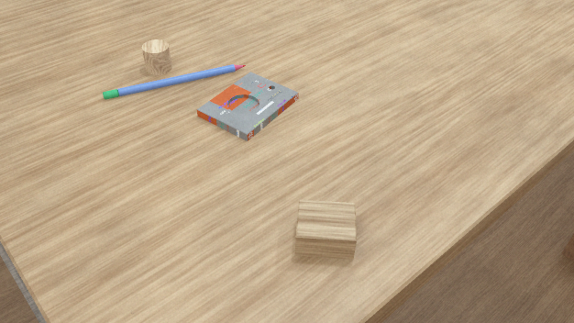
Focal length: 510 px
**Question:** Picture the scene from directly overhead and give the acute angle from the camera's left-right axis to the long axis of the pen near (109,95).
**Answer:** about 24 deg

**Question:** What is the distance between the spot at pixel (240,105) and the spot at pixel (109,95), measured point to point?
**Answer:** about 0.127 m

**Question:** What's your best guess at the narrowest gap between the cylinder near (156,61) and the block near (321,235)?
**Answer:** about 0.236 m

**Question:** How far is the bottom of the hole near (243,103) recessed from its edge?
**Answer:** about 0.004 m

